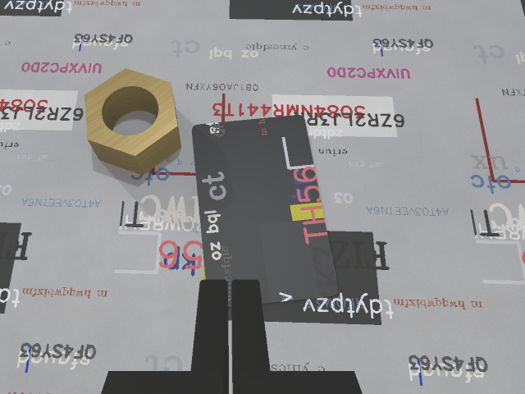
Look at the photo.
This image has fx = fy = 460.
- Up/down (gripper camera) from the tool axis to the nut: up
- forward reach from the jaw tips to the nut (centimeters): 13
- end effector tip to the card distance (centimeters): 10
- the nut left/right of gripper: left
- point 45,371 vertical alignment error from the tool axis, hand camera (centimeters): 7 down
